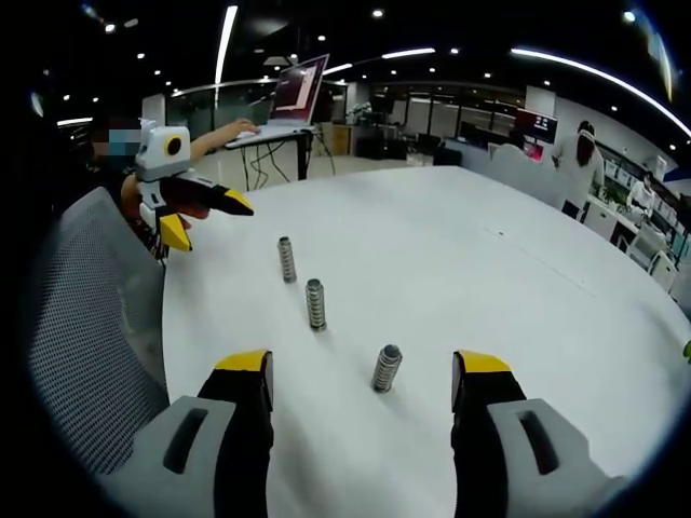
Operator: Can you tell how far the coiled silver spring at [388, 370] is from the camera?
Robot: 14.4 cm
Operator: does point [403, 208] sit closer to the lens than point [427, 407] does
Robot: No
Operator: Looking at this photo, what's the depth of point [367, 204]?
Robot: 50.4 cm
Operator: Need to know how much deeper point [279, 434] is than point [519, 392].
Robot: 7.0 cm
